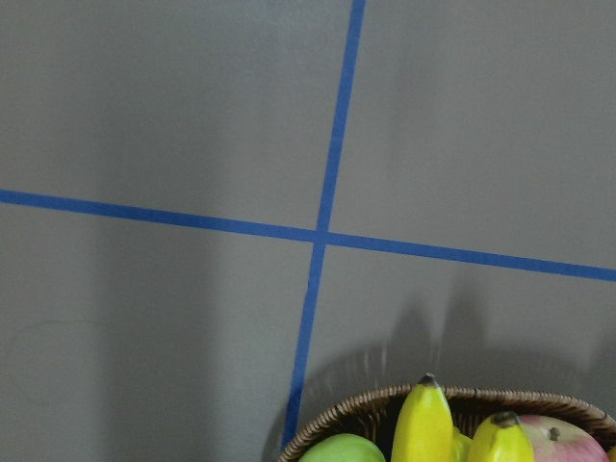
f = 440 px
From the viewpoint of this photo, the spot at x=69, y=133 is 33.8 centimetres away.
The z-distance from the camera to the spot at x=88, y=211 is 34.4 centimetres.
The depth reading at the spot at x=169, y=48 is 33.8 centimetres.
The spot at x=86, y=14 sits 33.2 centimetres from the camera.
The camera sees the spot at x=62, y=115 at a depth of 33.7 centimetres.
